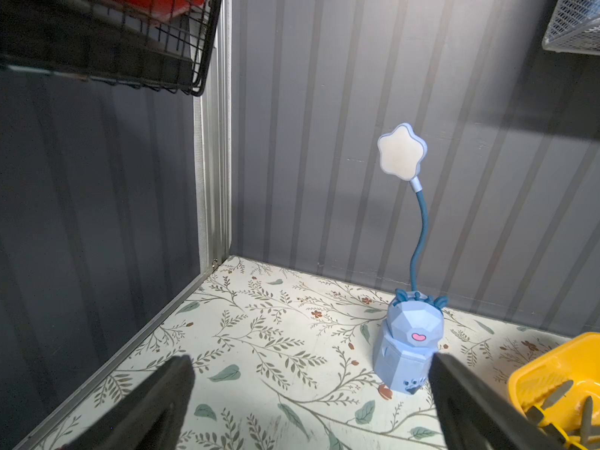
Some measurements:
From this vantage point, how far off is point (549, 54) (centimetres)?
29.8 cm
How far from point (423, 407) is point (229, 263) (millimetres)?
337 mm
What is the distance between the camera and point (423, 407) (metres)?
0.259 m
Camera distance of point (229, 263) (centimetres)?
45.0 cm
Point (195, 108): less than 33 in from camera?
yes
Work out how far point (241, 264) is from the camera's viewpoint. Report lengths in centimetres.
44.7 cm
